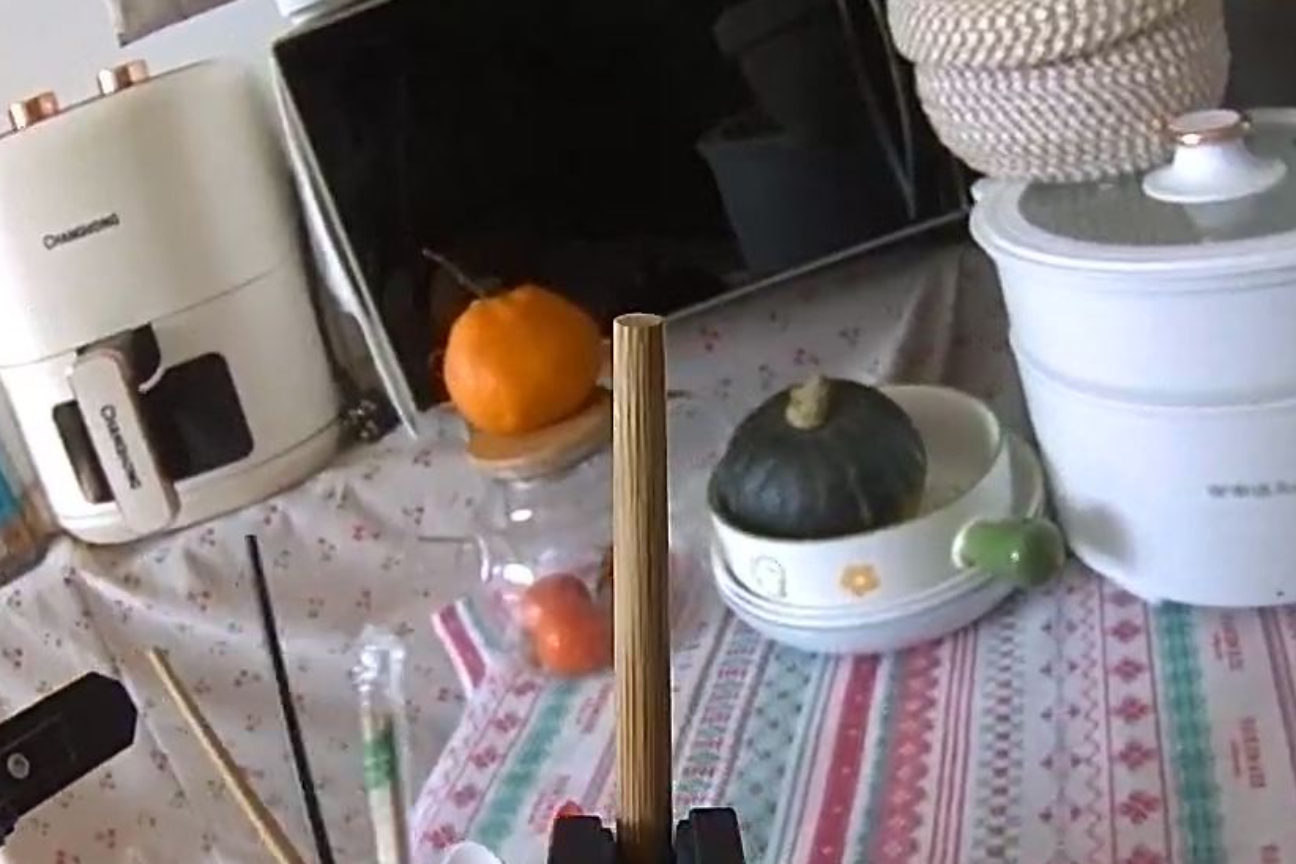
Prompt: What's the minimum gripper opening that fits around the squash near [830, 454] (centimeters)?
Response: Something like 10.0 cm.

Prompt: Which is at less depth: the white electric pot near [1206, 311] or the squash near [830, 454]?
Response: I'd say the white electric pot.

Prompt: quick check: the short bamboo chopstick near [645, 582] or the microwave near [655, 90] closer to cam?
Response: Closer: the short bamboo chopstick

